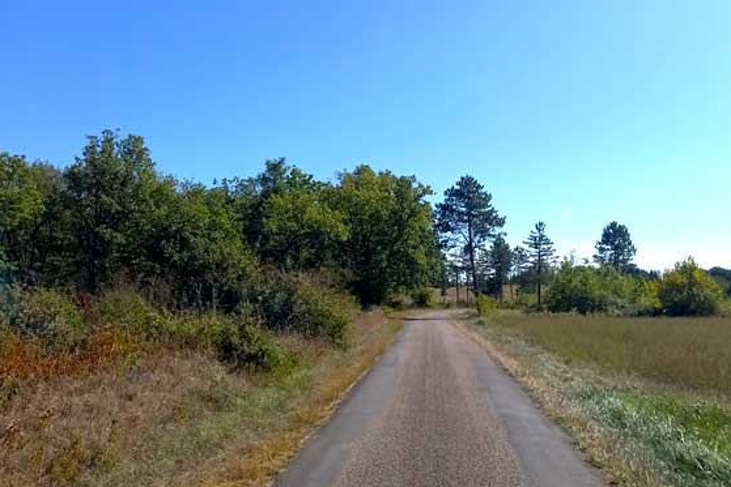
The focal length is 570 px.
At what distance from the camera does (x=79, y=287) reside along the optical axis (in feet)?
76.8

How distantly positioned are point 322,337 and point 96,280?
12.9 meters

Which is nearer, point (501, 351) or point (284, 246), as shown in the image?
point (501, 351)

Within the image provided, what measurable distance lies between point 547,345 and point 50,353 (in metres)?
22.8

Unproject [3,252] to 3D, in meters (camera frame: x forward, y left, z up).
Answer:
(26.62, 16.97, -0.43)

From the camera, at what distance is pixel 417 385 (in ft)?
47.2

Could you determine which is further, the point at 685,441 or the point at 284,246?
the point at 284,246

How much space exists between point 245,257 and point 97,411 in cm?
1431

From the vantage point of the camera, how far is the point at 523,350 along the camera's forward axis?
2572 centimetres

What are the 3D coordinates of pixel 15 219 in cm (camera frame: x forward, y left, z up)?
(2894, 1783, 119)

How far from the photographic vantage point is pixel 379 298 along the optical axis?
56994 millimetres

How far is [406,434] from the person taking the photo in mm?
9121

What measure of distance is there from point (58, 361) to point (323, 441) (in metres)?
4.77

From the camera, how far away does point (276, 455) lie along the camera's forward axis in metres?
7.99

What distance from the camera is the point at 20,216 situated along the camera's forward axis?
29.1 metres

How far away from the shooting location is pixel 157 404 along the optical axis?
29.7ft

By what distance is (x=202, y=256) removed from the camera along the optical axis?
71.8 feet

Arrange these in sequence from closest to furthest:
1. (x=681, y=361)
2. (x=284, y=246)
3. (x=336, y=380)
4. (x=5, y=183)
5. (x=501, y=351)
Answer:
(x=336, y=380) < (x=681, y=361) < (x=501, y=351) < (x=5, y=183) < (x=284, y=246)

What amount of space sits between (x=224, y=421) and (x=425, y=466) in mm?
3744

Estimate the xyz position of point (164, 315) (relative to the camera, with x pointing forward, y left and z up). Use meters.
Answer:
(15.08, 5.33, -1.90)

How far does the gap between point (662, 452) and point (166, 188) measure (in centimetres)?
2607

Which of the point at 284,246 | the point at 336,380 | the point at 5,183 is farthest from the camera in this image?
the point at 284,246

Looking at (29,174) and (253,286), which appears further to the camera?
(29,174)
